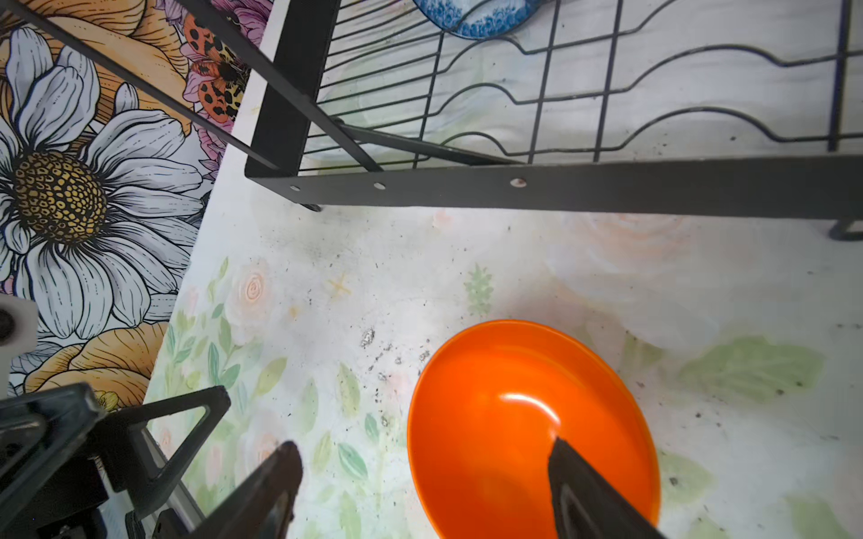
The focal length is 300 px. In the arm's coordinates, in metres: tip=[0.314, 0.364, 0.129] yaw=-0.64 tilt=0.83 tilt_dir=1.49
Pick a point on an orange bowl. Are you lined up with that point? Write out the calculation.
Orange bowl: at (527, 420)
Spot straight below the gripper: (514, 404)
Offset right in the image: about 0.008 m
Offset up in the image: about -0.008 m
Image right, in the arm's axes = (cos(yaw), sin(yaw)) = (cos(-0.64), sin(-0.64)) = (0.802, -0.597)
Image up, in the arm's axes = (-sin(yaw), cos(yaw)) = (0.597, 0.802)
Move = offset right * image right + offset up * image up = 0.008 * (0.802, -0.597) + (-0.008) * (0.597, 0.802) = (0.002, -0.011) m
Goal = tip + move = (0.314, 0.364) + (0.002, -0.011) = (0.316, 0.353) m
Length of the move = sqrt(0.002^2 + (-0.011)^2) = 0.011 m
Lined up (within 0.02 m)? 0.011 < 0.02, so yes
